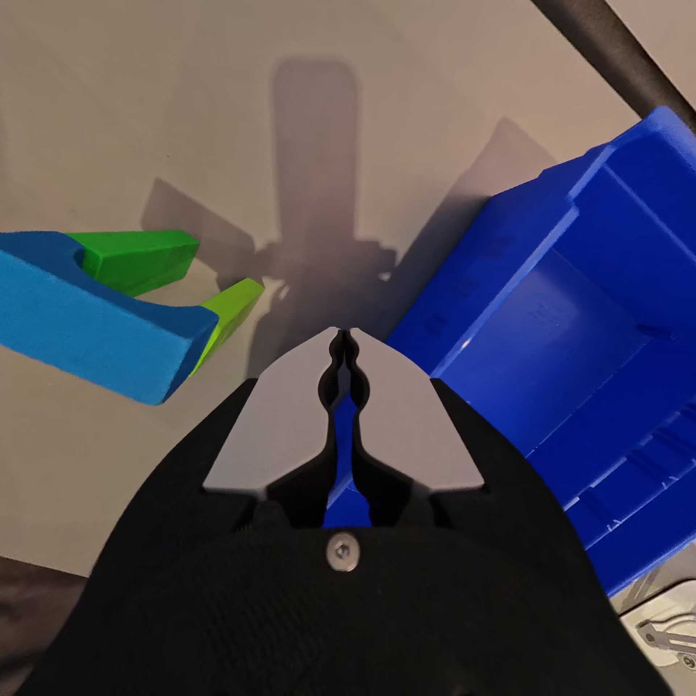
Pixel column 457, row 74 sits 16.8 cm from the camera.
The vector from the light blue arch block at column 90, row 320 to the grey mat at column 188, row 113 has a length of 14.8 cm.
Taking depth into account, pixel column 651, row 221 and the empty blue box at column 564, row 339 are 11.8 cm apart.
